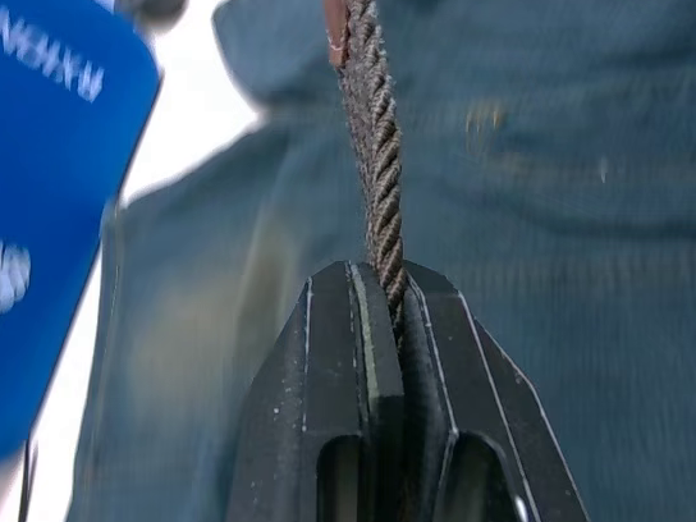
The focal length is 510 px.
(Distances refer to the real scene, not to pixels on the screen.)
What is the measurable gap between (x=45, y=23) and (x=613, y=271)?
1.249ft

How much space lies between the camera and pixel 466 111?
0.259 metres

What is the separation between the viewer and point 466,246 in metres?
0.242

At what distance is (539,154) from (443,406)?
0.673 ft

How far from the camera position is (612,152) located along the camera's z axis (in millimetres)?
215

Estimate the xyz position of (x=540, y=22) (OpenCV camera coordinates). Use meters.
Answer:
(0.099, -0.123, 0.255)

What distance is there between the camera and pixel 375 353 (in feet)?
0.215

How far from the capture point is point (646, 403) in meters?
0.173

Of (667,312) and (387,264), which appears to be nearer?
(387,264)

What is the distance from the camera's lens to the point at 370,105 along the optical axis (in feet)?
0.282

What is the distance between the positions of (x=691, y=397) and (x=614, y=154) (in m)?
0.104

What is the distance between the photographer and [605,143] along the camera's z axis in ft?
0.716

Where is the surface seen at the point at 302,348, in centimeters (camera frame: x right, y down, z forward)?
(-0.6, 1.1, 6.6)

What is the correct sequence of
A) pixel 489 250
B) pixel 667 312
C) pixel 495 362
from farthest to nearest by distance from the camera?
pixel 489 250 > pixel 667 312 > pixel 495 362

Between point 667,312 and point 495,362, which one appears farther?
point 667,312

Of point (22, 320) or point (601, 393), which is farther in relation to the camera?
point (22, 320)

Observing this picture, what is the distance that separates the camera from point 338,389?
6.0 cm

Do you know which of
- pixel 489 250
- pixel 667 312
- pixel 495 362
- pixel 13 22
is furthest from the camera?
pixel 13 22

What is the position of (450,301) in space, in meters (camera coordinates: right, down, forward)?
(0.015, 0.006, 0.074)

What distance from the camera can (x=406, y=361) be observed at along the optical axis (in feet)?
0.230

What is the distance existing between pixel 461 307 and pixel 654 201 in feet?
0.543

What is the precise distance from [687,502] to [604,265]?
86 mm
